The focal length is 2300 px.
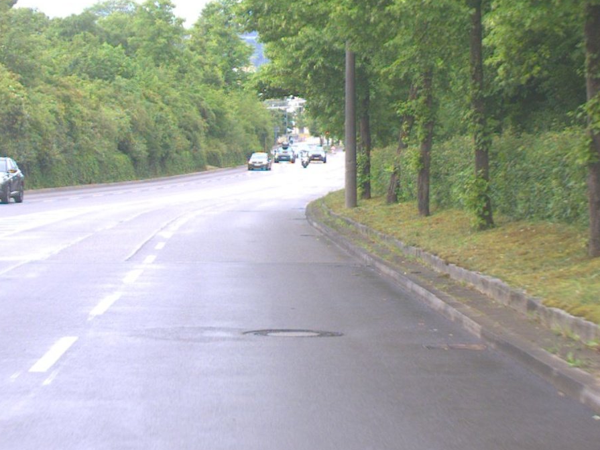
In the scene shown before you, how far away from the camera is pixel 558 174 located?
1197 inches

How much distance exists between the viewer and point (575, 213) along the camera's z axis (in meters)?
29.6

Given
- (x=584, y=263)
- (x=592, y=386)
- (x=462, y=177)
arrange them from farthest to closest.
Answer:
1. (x=462, y=177)
2. (x=584, y=263)
3. (x=592, y=386)

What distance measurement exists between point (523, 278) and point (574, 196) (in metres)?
6.10

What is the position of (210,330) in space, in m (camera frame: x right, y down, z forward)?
(-0.78, 0.90, 19.81)

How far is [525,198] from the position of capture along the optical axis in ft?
113

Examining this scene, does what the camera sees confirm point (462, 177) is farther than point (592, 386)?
Yes

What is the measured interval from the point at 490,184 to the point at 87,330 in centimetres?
1930

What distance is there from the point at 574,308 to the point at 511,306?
2.61 m

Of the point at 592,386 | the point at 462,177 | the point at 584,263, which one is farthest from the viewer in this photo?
the point at 462,177

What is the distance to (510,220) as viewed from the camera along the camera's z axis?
3355 centimetres

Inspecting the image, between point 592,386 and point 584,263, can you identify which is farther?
point 584,263

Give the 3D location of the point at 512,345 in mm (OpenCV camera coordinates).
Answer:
(1665, 941, 18079)

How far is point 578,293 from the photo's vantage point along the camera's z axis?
1936 cm

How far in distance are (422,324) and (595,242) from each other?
5.44 m

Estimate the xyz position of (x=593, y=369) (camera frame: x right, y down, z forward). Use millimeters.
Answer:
(1876, 920, 14752)

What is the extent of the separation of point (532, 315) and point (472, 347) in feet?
5.62

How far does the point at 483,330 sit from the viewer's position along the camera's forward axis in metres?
19.6

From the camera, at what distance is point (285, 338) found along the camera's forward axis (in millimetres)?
19091

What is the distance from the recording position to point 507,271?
23.9 meters

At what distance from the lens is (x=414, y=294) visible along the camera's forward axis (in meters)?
25.7

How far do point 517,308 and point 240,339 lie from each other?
3.32m
